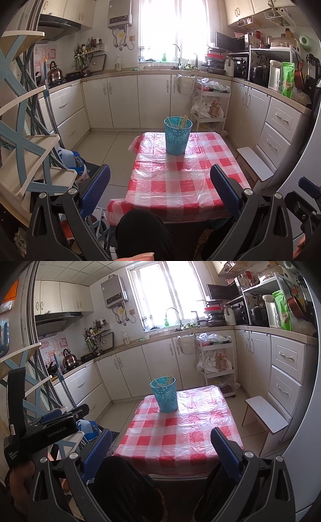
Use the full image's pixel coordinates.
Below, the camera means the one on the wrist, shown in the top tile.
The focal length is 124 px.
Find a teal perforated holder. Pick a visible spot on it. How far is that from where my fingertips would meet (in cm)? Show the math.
Where the fingertips would meet: at (159, 162), depth ~ 13.1 cm
Teal perforated holder: at (178, 138), depth ~ 54.5 cm
Forward = object depth - fingertip depth = 54.5 - 13.1 = 41.4 cm
Right of the fingertips ~ 8.3 cm
Down from the fingertips ~ 0.2 cm
Total distance = sqrt(forward**2 + right**2 + down**2) = sqrt(41.4**2 + 8.3**2 + 0.2**2) = 42.2 cm
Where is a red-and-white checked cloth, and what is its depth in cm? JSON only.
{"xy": [178, 180], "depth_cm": 46.1}
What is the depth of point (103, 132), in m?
1.607
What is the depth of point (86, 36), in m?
1.318
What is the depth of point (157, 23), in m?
1.412
